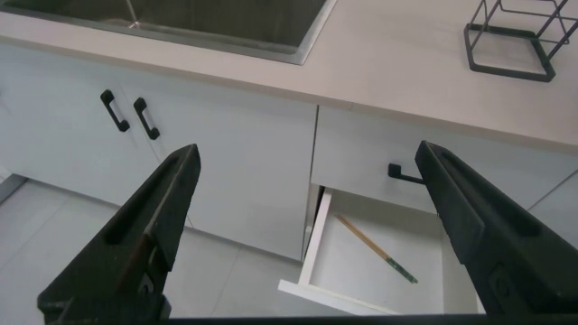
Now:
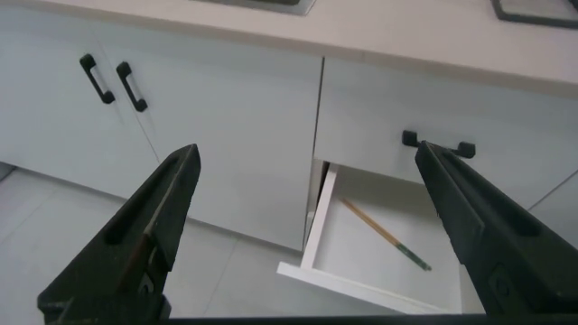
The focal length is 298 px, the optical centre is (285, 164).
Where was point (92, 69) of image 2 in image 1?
[111, 103]
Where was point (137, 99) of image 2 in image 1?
[151, 128]
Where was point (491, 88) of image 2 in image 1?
[461, 135]
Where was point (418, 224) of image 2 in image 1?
[407, 239]
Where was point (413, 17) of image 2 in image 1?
[396, 68]
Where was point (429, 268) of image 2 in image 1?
[415, 281]
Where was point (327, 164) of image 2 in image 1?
[322, 188]
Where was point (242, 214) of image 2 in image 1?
[244, 227]
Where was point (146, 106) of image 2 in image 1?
[159, 135]
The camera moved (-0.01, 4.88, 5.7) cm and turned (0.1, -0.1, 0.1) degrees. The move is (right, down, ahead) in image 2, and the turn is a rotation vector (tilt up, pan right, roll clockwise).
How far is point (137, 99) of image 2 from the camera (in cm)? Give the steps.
Same point in image 1: (151, 128)
Lens distortion: small
Without the rotation = (151, 128) rotated by (-0.1, 0.1, -0.1) degrees = (152, 129)
Disparity in y = 129 - 99 = 30 px
Pixels from centre = 129 - 164 = -35 px
Depth = (focal length * move down - pixels from centre * move ahead) / disparity = (298 * 4.88 - (-35) * 5.7) / 30 = (1454.24 - (-199.5)) / 30 = 1653.74 / 30 = 55.1 cm
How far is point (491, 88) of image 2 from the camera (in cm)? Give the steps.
Same point in image 1: (461, 135)
Lens distortion: small
Without the rotation = (461, 135) rotated by (-0.1, 0.1, -0.1) degrees = (462, 135)
Disparity in y = 135 - 88 = 47 px
Pixels from centre = 135 - 164 = -29 px
Depth = (focal length * move down - pixels from centre * move ahead) / disparity = (298 * 4.88 - (-29) * 5.7) / 47 = (1454.24 - (-165.3)) / 47 = 1619.54 / 47 = 34.5 cm
